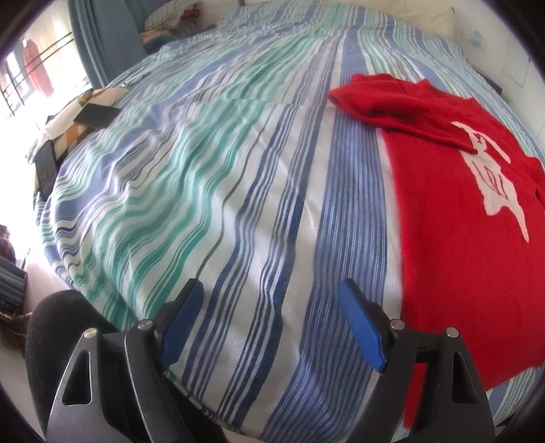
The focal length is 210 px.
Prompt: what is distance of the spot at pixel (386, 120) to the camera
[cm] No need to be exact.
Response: 19

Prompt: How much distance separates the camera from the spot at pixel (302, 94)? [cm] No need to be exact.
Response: 24

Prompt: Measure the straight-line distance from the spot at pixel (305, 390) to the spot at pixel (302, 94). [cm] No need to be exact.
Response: 31

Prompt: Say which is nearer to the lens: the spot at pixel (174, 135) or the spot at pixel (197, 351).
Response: spot at pixel (197, 351)

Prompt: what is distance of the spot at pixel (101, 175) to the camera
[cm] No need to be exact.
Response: 21

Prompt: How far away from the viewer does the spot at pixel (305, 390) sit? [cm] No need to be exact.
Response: 9

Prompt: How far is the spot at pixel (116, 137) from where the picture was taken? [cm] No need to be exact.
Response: 26

